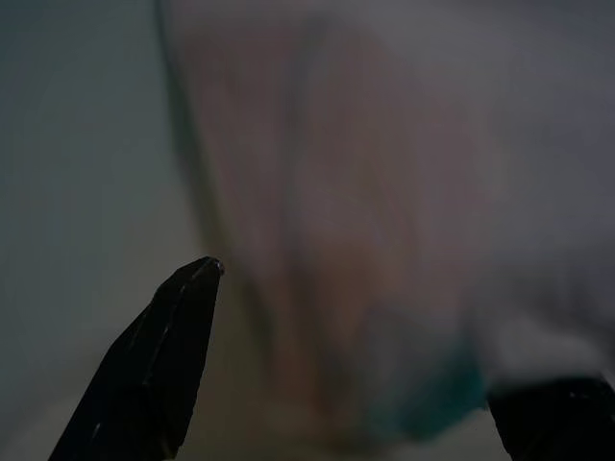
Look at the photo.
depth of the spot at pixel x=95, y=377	7 cm
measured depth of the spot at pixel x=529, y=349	8 cm
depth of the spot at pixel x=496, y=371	8 cm
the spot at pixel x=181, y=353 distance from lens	8 cm
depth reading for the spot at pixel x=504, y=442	9 cm
